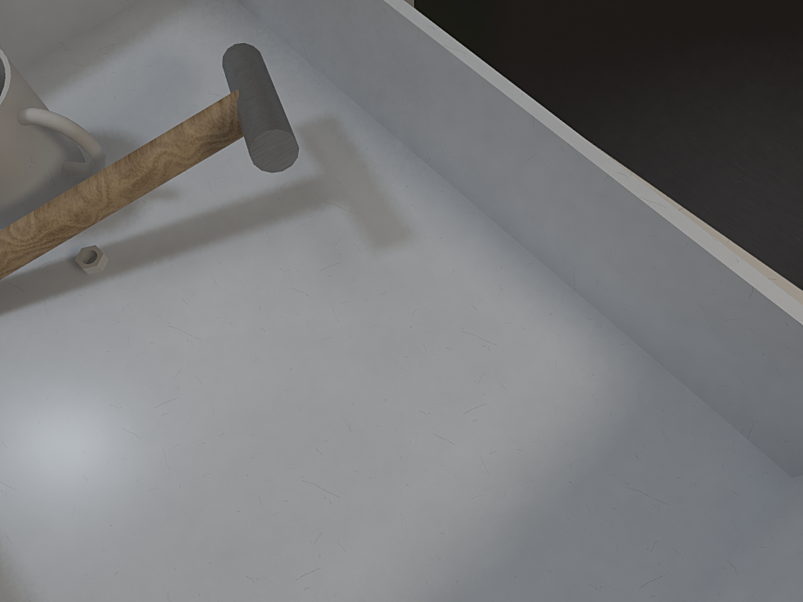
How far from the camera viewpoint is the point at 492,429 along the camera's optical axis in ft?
1.236

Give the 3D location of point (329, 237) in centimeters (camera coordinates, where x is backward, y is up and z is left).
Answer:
(-42.7, 4.3, 4.9)

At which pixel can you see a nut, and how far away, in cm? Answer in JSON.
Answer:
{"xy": [87, 255], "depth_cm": 41.9}

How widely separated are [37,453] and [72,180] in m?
0.185

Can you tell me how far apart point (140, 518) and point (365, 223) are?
0.230 metres

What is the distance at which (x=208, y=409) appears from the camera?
38.2cm

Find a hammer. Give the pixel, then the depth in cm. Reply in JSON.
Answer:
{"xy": [165, 160], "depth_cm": 36.8}

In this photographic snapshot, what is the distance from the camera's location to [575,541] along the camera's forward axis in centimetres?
35.2

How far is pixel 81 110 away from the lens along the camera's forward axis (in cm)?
47.0

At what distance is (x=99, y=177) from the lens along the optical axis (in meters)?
0.371

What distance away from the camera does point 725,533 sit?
0.353 m

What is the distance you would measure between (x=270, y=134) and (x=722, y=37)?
5.614 ft

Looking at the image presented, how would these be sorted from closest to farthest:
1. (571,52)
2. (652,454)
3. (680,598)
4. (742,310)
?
(742,310)
(680,598)
(652,454)
(571,52)

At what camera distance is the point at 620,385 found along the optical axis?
0.387 metres

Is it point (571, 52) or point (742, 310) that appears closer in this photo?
point (742, 310)

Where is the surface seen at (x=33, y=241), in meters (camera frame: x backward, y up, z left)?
(-0.376, 0.036, 0.222)

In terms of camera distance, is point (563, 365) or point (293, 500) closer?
point (293, 500)

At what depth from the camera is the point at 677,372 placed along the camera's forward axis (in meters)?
0.383

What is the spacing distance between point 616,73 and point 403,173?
4.489ft
